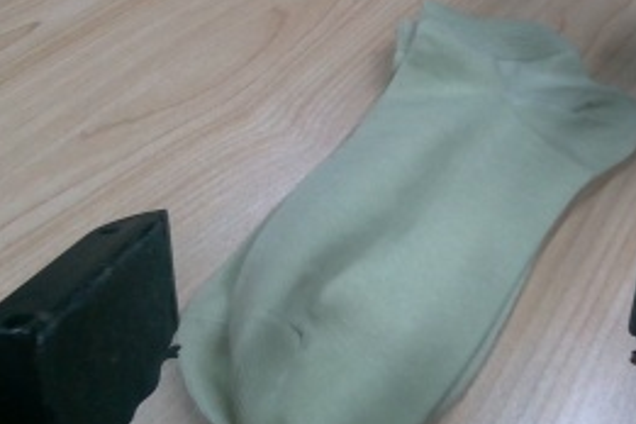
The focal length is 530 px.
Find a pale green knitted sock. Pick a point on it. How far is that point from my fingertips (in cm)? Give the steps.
Where the fingertips would meet: pixel (401, 257), depth ≈ 11.4 cm
Pale green knitted sock: pixel (339, 325), depth ≈ 14.2 cm
Ahead = object depth − fingertip depth = 14.2 − 11.4 = 2.8 cm
Right of the fingertips ≈ -1.4 cm
Down from the fingertips ≈ 2.0 cm
Distance = √(ahead² + right² + down²) = √(2.8² + (-1.4)² + 2.0²) = 3.7 cm
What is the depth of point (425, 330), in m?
0.152
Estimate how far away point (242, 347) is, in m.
0.126
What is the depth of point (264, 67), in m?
0.207
